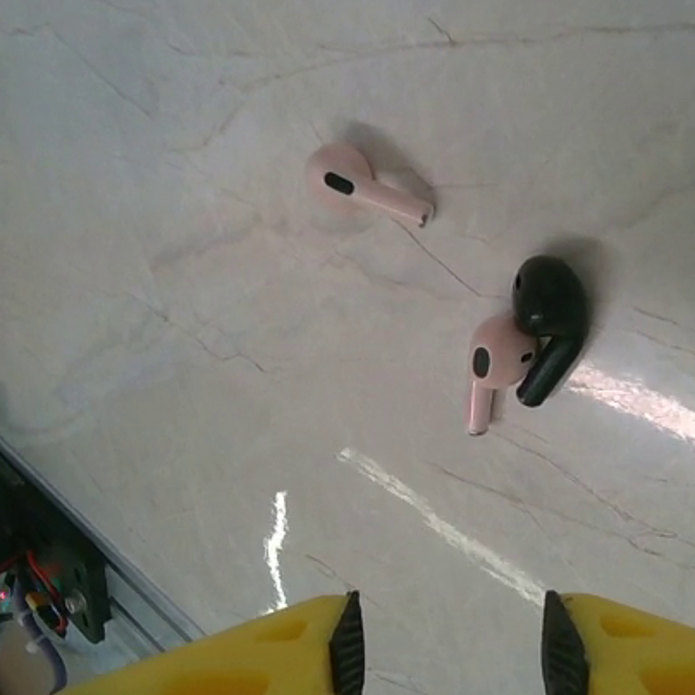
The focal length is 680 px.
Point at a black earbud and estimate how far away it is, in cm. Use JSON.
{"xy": [549, 295], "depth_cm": 12.8}
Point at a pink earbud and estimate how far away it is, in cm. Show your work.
Position in the image: (339, 172)
Edge pixels: (314, 155), (402, 221)
Span in the image = sqrt((402 - 314)^2 + (221 - 155)^2) = 110 px
True span: about 2.5 cm
Depth = focal length * true span / span in the image = 680 * 2.5 / 110 = 15.5 cm
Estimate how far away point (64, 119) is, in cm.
23.4
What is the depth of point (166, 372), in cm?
24.6
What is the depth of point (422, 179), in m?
0.148
